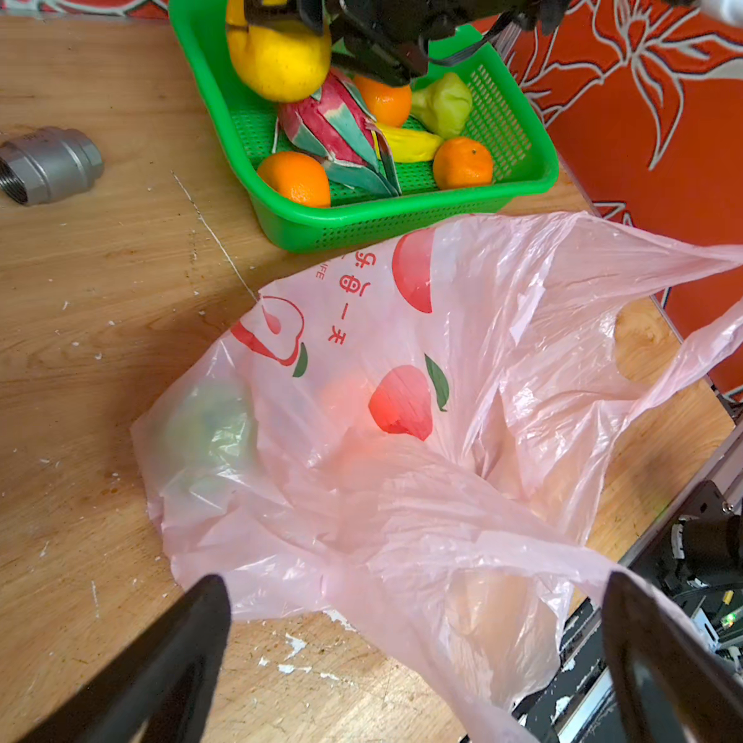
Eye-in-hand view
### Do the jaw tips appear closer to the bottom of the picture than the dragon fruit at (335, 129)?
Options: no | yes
yes

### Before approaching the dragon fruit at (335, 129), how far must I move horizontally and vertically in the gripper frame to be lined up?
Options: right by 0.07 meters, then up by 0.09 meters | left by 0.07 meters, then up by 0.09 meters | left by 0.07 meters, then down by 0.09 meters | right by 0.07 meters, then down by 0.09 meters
left by 0.07 meters, then up by 0.09 meters

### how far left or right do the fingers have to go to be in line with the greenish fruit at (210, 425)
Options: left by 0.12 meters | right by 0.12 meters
left by 0.12 meters

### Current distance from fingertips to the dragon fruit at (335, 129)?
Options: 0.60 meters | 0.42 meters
0.42 meters

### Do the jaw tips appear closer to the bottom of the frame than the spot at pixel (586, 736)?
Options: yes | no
no

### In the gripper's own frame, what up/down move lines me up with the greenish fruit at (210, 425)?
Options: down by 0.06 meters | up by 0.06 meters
down by 0.06 meters

